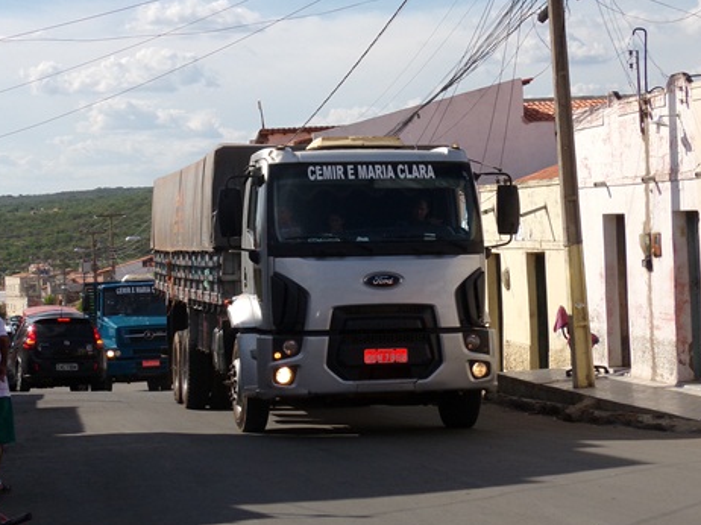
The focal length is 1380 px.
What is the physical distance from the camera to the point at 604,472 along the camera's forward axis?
11.0 meters

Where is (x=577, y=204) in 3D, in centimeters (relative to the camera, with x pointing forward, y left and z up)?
(1950, -318, 82)

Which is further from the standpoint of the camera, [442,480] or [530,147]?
[530,147]

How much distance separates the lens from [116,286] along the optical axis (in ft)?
113

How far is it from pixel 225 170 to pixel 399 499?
877 centimetres

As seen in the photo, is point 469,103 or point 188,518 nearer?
point 188,518

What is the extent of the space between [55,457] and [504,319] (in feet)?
60.4

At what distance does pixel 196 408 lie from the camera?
1994 cm

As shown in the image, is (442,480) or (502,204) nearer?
(442,480)

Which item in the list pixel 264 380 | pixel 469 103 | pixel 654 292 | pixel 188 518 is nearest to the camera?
pixel 188 518

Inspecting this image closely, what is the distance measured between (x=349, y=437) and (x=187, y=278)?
6.02 m

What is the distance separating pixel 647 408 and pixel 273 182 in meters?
6.00

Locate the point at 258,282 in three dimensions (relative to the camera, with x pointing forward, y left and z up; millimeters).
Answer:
(14568, 971, -217)

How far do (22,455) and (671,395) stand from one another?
955 cm

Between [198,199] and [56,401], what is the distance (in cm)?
685

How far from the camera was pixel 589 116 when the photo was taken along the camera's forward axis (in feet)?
79.8

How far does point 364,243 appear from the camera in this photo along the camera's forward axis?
14.1 metres

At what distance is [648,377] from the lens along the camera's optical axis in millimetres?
21995

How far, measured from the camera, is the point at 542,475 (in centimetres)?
1093

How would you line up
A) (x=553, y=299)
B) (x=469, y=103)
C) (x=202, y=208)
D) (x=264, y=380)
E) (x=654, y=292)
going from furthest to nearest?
(x=469, y=103) → (x=553, y=299) → (x=654, y=292) → (x=202, y=208) → (x=264, y=380)

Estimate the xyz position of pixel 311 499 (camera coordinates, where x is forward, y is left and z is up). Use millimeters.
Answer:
(9945, 279, -1705)

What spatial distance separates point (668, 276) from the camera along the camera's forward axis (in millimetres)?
21118

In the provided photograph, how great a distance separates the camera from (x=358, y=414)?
58.7 ft
